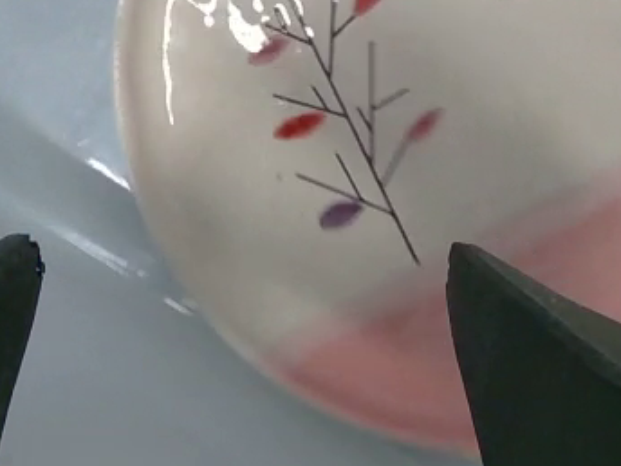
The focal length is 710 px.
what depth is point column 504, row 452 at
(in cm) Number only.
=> 11.8
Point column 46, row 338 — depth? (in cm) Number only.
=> 25.1
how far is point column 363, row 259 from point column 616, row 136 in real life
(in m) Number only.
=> 0.076
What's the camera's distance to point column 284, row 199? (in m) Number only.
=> 0.196
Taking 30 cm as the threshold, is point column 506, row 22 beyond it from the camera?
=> no
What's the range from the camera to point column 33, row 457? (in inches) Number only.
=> 10.3
